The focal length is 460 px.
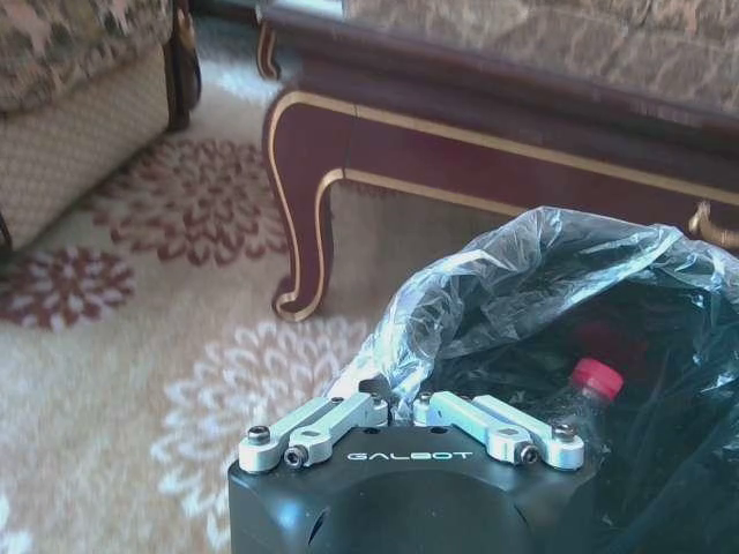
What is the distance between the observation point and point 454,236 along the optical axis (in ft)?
3.865

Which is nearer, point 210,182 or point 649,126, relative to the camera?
point 649,126

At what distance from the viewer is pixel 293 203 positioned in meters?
0.685

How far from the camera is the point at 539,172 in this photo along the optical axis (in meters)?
0.615

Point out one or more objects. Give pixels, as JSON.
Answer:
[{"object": "red-capped bottle", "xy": [589, 387]}]

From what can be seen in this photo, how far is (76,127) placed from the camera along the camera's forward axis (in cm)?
84.3

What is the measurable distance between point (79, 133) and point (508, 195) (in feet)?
2.610

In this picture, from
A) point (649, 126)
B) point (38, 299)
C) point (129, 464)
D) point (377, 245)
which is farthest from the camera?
point (377, 245)

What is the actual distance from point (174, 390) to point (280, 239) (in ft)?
1.415

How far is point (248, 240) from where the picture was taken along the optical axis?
99.4 cm

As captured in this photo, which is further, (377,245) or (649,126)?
(377,245)

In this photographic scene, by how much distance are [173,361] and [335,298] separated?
0.320 meters

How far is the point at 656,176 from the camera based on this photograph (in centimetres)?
60.2

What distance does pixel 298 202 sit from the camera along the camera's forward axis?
2.240 feet

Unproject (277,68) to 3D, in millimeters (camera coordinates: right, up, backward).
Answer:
(-370, 849, -1786)

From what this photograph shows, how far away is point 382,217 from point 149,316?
0.617 m

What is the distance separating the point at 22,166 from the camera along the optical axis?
2.403 ft

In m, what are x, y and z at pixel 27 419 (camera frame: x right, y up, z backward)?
(-0.461, -0.182, -0.603)
